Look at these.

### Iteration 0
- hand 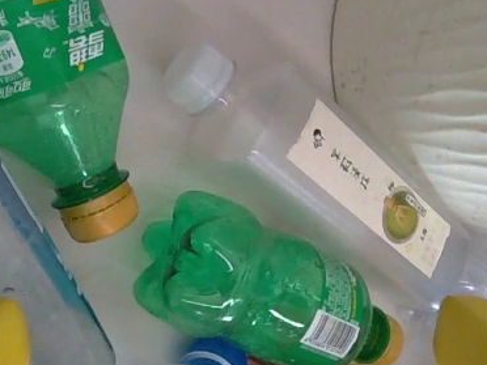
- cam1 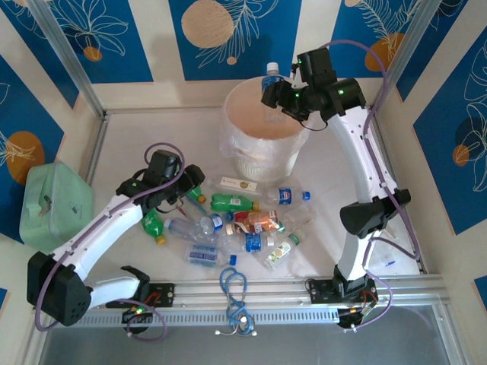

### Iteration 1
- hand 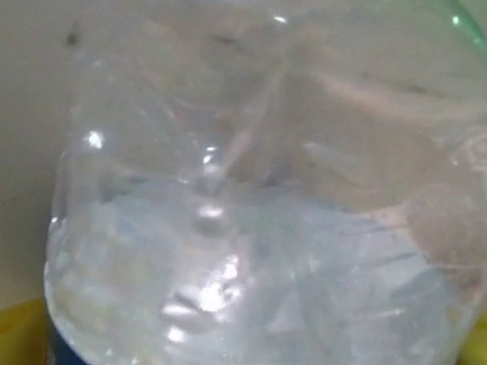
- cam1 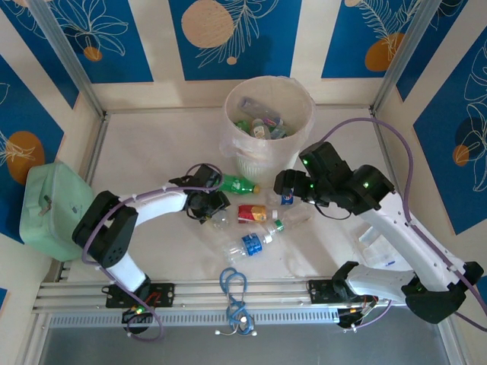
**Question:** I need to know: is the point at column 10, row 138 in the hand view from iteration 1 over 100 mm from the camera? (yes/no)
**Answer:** No.


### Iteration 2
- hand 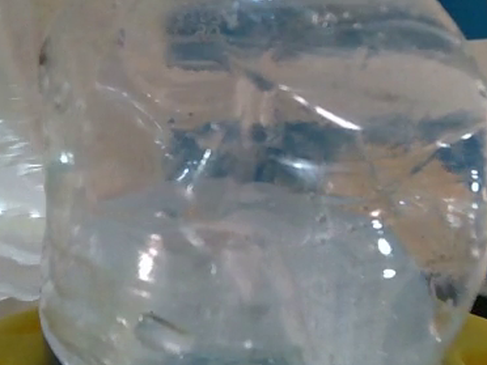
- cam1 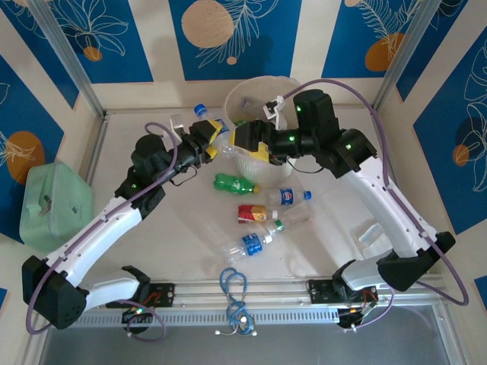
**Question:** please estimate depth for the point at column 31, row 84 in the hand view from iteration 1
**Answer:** 77 mm from the camera.

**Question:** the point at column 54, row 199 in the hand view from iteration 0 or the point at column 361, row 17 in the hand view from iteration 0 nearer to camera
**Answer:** The closer one is the point at column 54, row 199 in the hand view from iteration 0.

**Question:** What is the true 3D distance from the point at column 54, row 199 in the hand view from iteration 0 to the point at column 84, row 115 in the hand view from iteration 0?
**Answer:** Around 43 mm.

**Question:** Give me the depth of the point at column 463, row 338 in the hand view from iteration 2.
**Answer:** 77 mm, roughly.

